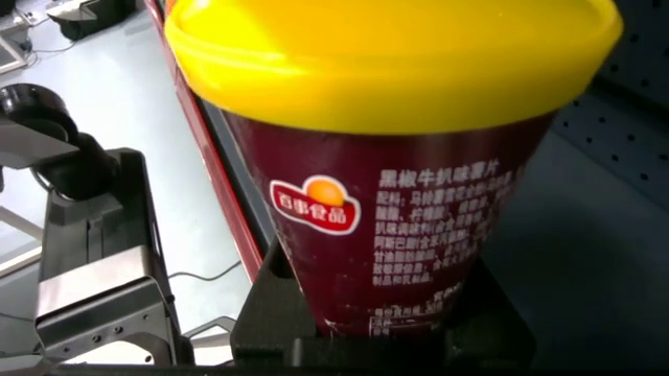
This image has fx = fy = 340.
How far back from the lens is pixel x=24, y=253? 1420 mm.
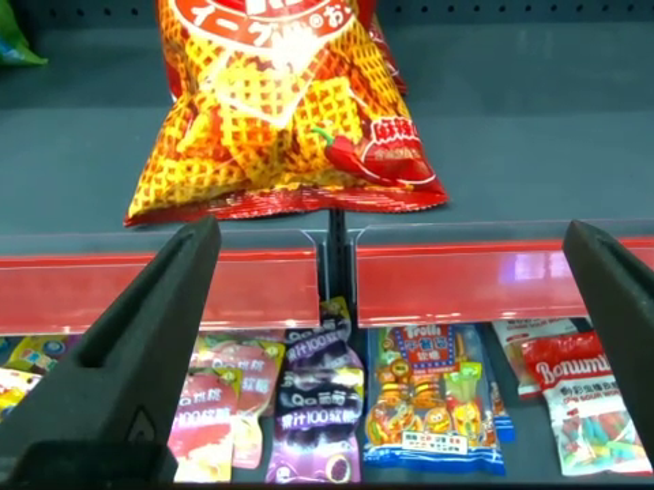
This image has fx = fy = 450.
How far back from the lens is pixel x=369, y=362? 542 mm.
